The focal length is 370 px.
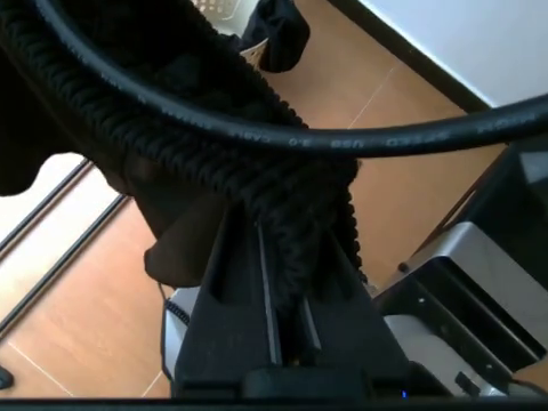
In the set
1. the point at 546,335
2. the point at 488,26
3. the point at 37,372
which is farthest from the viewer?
the point at 488,26

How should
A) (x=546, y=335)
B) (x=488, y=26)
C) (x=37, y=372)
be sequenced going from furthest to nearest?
(x=488, y=26)
(x=37, y=372)
(x=546, y=335)

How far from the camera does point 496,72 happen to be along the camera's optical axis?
1.37 metres

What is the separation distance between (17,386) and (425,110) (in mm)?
1613

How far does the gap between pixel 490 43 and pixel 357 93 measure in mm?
445

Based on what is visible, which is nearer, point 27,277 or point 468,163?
point 27,277

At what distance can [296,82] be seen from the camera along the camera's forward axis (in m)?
1.37

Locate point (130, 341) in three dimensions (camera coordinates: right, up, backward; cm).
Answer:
(-40.5, -38.6, -102.1)

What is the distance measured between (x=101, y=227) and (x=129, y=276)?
170 mm

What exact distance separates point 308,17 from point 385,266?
3.223 ft

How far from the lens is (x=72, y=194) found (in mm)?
1069

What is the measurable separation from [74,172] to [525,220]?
1.09 metres

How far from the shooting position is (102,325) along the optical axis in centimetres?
101.2

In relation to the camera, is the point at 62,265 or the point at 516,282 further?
the point at 62,265

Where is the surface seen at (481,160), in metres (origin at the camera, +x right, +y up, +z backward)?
(0.783, 0.172, -1.483)

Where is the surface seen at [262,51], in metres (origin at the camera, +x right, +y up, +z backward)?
(-0.036, 0.443, -1.072)

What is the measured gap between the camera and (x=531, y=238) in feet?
1.36

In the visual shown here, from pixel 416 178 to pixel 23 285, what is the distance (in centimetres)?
131.8

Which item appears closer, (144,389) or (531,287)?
(531,287)

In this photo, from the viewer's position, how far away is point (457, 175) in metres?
1.44

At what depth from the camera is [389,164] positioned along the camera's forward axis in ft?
4.55

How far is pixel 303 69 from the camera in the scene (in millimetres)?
1396

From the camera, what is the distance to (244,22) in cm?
127.3
